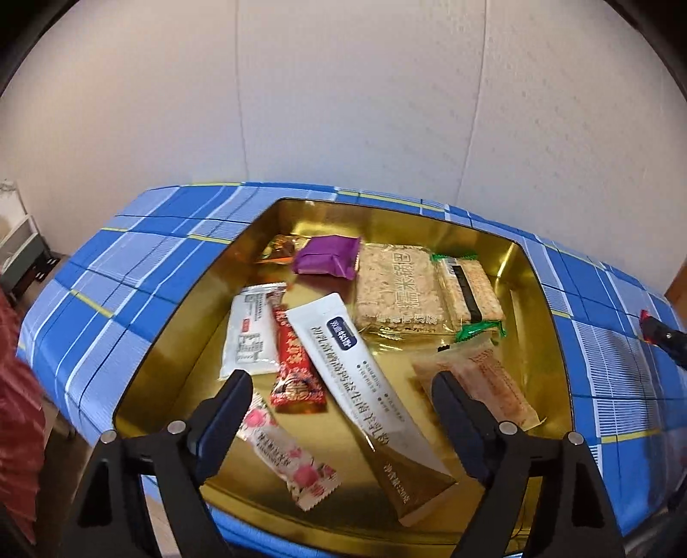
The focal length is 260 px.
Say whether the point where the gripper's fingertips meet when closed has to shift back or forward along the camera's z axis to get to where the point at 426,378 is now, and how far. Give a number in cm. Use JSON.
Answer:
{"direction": "forward", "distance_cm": 3.5}

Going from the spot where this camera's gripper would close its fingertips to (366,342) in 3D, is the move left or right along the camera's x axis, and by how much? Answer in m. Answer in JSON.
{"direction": "right", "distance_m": 0.022}

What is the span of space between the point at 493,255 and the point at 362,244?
0.482ft

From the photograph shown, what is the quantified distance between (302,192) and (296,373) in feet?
1.034

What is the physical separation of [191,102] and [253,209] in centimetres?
29.9

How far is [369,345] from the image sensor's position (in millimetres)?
208

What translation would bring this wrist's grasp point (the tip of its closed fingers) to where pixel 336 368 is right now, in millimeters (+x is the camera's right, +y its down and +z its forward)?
(-1, 11, 39)

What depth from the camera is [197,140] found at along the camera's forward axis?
0.410m

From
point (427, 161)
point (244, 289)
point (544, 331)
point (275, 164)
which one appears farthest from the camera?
point (275, 164)

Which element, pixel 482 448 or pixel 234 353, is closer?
pixel 482 448

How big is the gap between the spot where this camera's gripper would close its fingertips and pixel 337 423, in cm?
6.1

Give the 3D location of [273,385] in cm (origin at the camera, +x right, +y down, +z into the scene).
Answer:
(-4.8, 6.4, 18.1)

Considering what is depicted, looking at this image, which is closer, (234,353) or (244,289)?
(234,353)

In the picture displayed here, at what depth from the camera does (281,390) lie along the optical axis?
0.167m

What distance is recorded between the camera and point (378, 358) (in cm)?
20.0

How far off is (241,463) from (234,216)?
0.325 meters

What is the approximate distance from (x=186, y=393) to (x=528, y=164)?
21.06 inches

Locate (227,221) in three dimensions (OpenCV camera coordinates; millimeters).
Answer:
(-162, -110, 346)

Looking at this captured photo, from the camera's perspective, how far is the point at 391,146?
0.365m

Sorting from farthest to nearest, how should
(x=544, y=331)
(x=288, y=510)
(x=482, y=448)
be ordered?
(x=544, y=331) > (x=288, y=510) > (x=482, y=448)

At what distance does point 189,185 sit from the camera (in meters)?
0.467

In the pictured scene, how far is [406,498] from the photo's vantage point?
0.384ft

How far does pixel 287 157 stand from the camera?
0.416m

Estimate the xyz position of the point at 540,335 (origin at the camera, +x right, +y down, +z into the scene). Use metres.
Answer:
(0.167, 0.031, 0.172)

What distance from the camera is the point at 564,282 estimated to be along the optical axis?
0.890 feet

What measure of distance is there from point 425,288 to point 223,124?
46.0cm
